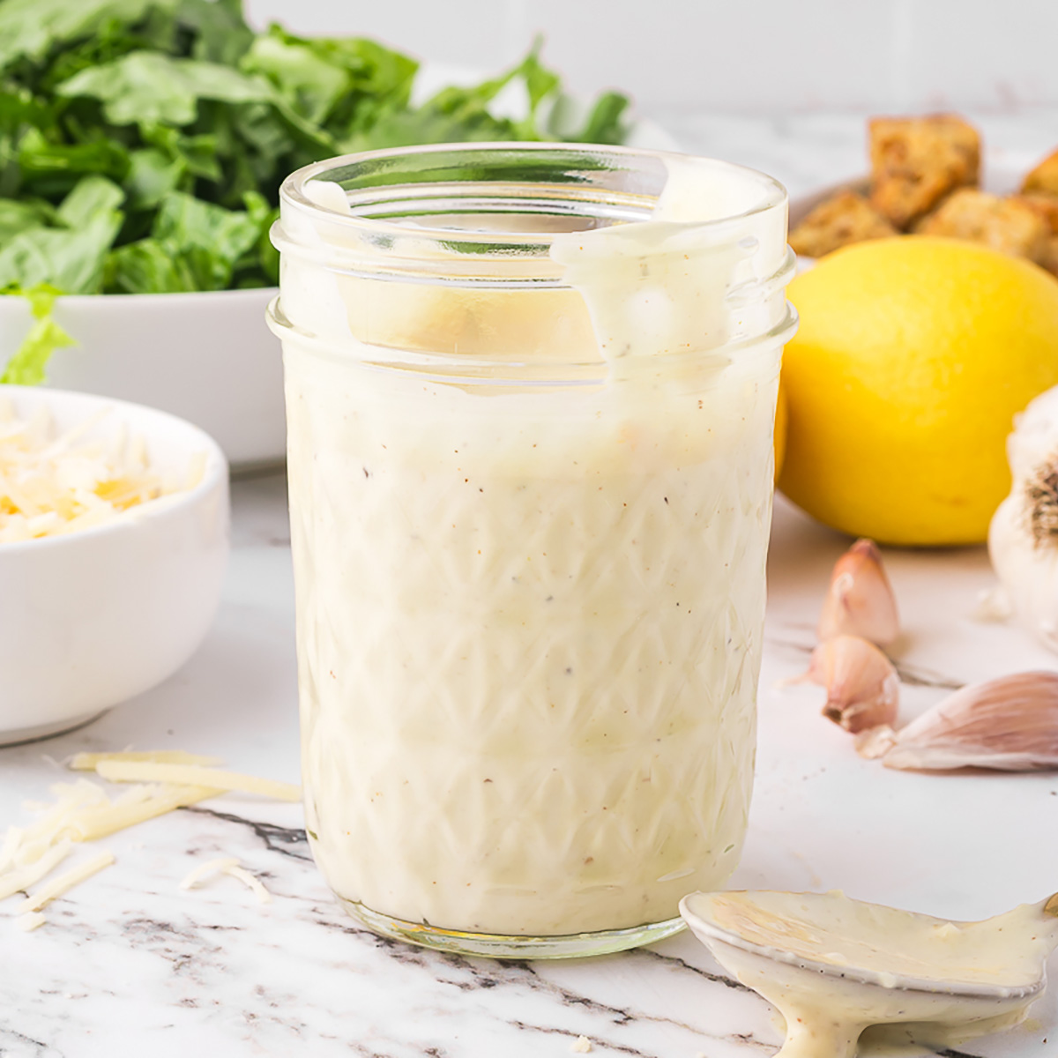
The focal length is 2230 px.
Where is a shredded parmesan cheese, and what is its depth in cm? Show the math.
Position in the image: (195, 778)
Endpoints: (97, 765), (301, 790)
Size in pixels = sqrt((301 - 97)^2 + (790 - 765)^2) = 206 px
Physical size ≈ 3.0 cm
Depth = focal length * physical size / size in pixels = 2230 * 3.0 / 206 = 32.5 cm
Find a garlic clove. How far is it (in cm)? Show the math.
Position in the image: (860, 598)
Endpoints: (859, 540), (863, 638)
Size in pixels = sqrt((863 - 859)^2 + (638 - 540)^2) = 98 px
Physical size ≈ 1.6 cm
Depth = focal length * physical size / size in pixels = 2230 * 1.6 / 98 = 36.4 cm
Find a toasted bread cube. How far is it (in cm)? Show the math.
Position in the image: (989, 223)
Endpoints: (930, 213), (1047, 234)
Size in pixels = sqrt((1047 - 930)^2 + (234 - 213)^2) = 119 px
Physical size ≈ 2.5 cm
Depth = focal length * physical size / size in pixels = 2230 * 2.5 / 119 = 46.8 cm
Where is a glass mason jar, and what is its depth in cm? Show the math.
Position in the image: (530, 531)
Endpoints: (524, 957), (536, 144)
Size in pixels = sqrt((536 - 524)^2 + (957 - 144)^2) = 813 px
Physical size ≈ 10.1 cm
Depth = focal length * physical size / size in pixels = 2230 * 10.1 / 813 = 27.7 cm
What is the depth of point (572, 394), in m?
0.267
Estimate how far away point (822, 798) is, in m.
0.331
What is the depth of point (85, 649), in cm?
33.0
